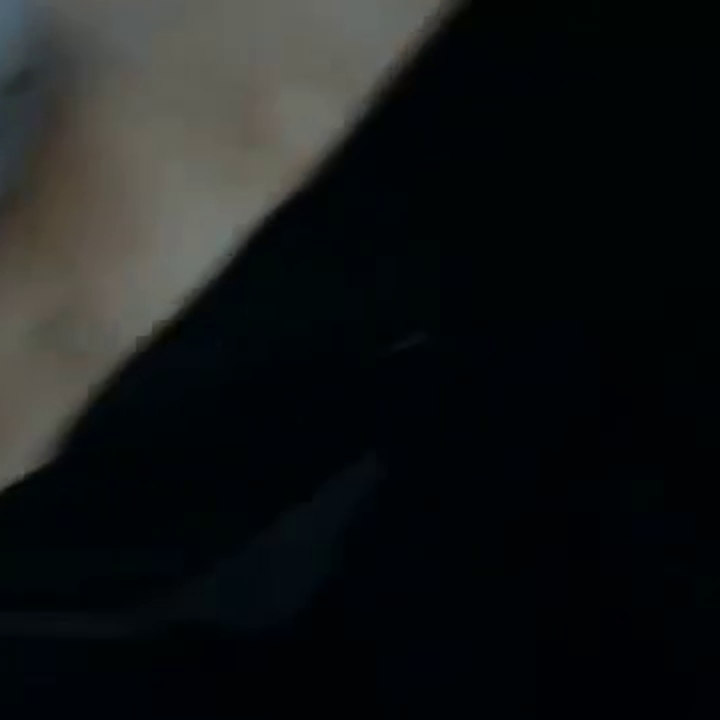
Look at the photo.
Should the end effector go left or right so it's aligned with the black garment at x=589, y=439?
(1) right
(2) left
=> (1) right
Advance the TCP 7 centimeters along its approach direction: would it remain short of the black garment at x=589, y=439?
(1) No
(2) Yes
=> (1) No
